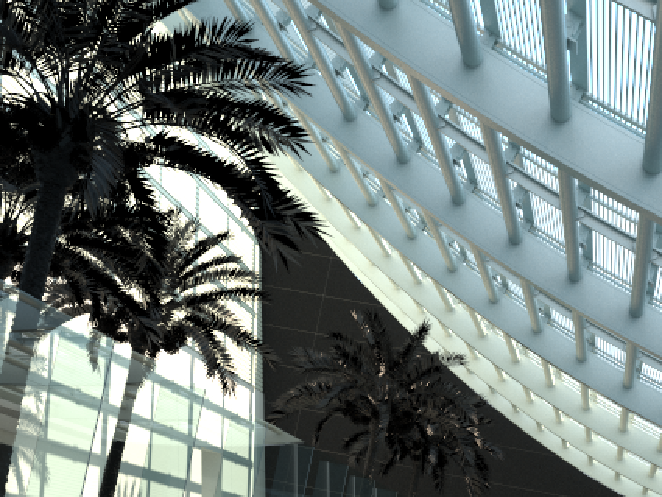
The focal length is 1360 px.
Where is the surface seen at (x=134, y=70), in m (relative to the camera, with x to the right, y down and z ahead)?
(-1.80, -1.60, 13.55)

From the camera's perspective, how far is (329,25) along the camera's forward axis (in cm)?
1726

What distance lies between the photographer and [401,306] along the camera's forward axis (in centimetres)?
3742

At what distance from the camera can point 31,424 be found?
1130cm

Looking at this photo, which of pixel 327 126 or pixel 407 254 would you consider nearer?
pixel 327 126

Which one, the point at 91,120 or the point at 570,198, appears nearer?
the point at 91,120

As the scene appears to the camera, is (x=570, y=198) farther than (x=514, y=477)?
No

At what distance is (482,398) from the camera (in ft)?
141

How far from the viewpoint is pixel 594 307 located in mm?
18040

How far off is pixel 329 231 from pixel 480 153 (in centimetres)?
2260

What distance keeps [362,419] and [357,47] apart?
55.8 ft

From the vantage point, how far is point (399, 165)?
19070 millimetres

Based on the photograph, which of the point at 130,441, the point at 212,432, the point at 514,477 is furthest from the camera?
the point at 514,477

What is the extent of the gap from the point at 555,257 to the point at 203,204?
22.1m

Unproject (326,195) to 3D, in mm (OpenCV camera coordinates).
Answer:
(-75, -1145, 31776)

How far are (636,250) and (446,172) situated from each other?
3359 mm

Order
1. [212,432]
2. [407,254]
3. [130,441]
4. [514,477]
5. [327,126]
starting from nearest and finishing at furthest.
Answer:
[130,441] < [212,432] < [327,126] < [407,254] < [514,477]

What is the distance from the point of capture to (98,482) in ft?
42.0

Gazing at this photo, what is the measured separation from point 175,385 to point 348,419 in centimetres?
2952

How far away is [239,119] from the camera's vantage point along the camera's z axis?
14285 millimetres

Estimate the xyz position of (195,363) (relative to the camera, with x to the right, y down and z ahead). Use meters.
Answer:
(-3.64, 3.13, 37.35)

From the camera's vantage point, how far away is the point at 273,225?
43.4 ft

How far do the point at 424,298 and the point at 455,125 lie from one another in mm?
15405
